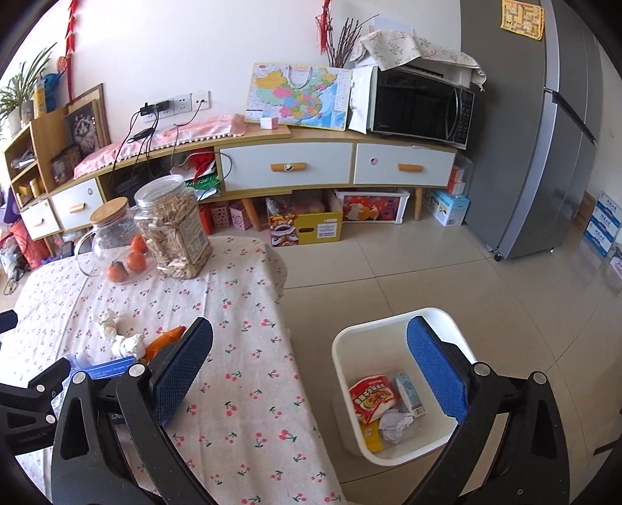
**Question:** Is the spot at x=336, y=316 set back farther from the camera than the spot at x=243, y=174? Answer in JSON.
**Answer:** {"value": false}

**Question:** how far between the spot at x=336, y=435 and the spot at x=465, y=243
(in millimeters) Answer in JSON.
**Answer:** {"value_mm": 983}

**Question:** Depth of the spot at x=109, y=284 from the viewer, in millimeters? Answer in JSON.
**Answer:** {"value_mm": 330}

**Question:** Calculate the distance from the spot at x=260, y=292 to the spot at x=336, y=316. (in millimeters) Answer in JSON.
**Answer:** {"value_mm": 392}

**Question:** Which is further off, the spot at x=336, y=435 or the spot at x=465, y=243? Answer in JSON.
**Answer:** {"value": "spot at x=465, y=243"}

**Question:** So how far away from us is the spot at x=358, y=331 in this picture, in millimeters? Answer in JSON.
**Answer:** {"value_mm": 358}

**Question:** The spot at x=260, y=292 is how far from the camera, in millimeters? Answer in JSON.
**Answer:** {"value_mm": 349}

